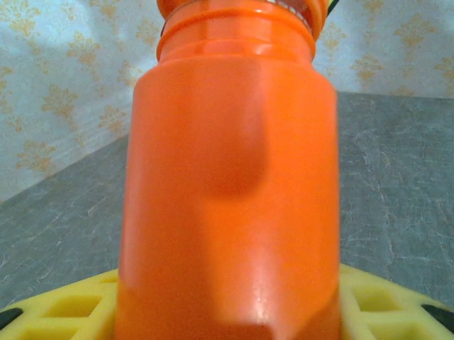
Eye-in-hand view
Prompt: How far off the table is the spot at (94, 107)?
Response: Approx. 6.9 cm

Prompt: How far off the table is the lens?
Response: Approx. 20.2 cm

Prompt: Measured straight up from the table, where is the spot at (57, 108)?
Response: Approx. 8.9 cm

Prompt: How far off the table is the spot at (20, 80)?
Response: Approx. 14.3 cm

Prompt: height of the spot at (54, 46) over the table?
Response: Approx. 17.4 cm

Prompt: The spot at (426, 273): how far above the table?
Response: Approx. 0.0 cm

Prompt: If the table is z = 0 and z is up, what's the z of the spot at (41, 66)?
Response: Approx. 15.3 cm

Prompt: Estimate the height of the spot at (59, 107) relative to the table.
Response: Approx. 9.1 cm

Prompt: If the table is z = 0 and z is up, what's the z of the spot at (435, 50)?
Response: Approx. 6.3 cm

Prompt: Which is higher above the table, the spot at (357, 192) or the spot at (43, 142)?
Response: The spot at (43, 142)

